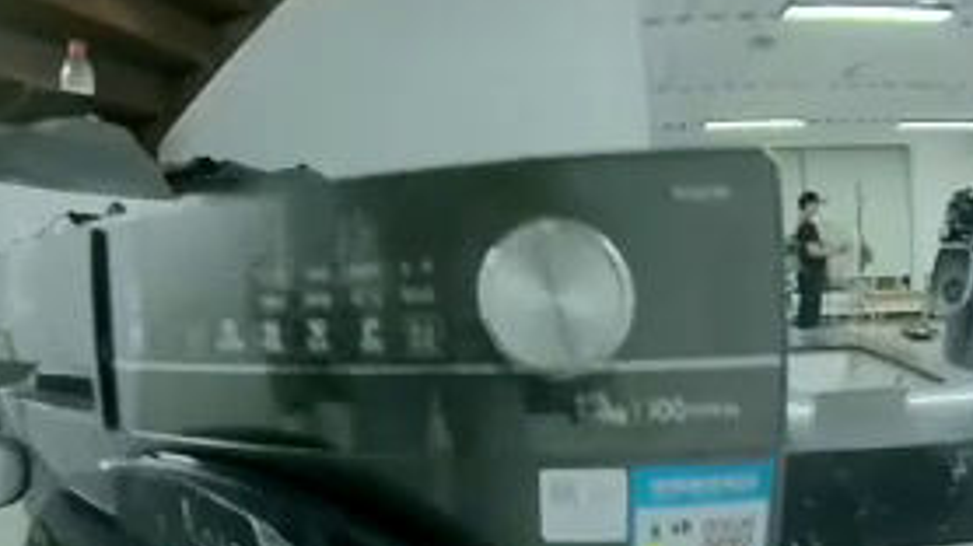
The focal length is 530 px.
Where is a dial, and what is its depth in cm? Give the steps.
Position in the image: (558, 288)
Opposite edges: (477, 297), (635, 297)
Size in pixels = 635 − 477 = 158 px
True size ≈ 6.6 cm
Distance from the camera = focal length × true size ÷ size in pixels = 530 × 6.6 ÷ 158 = 22.1 cm
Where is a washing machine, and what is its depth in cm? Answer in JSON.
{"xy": [397, 344], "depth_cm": 25.0}
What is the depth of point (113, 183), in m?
0.752
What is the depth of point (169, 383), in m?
0.291
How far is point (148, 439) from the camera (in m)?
0.302
